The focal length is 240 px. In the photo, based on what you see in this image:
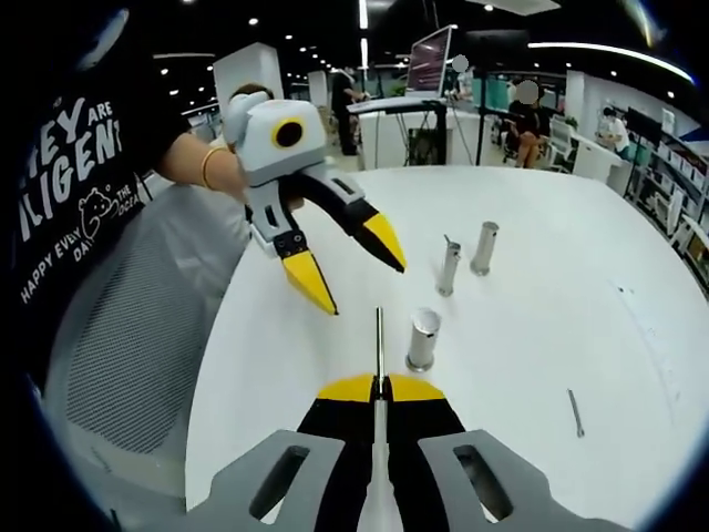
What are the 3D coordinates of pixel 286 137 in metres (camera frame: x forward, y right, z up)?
(0.152, -0.064, 0.102)

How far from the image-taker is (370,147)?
6.051 feet

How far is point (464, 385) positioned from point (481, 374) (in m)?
0.02

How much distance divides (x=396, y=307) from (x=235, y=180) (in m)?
0.22

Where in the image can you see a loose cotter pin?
(575,413)

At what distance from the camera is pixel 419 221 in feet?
1.18

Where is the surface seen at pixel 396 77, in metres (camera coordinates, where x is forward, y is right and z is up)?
(3.480, 0.534, 3.853)

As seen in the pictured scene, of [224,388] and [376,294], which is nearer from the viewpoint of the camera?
[224,388]

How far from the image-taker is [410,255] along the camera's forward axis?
0.30m

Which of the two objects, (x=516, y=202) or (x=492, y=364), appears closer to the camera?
(x=492, y=364)

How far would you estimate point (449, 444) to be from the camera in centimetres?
4.8

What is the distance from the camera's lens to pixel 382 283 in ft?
0.89

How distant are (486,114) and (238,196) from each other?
1.81m

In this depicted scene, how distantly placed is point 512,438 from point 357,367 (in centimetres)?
15.4

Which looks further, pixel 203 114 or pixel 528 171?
pixel 203 114

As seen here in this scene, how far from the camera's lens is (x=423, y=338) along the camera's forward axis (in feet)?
0.50

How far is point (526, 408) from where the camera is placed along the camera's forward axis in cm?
14.3

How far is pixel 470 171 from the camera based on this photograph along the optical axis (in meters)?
0.52
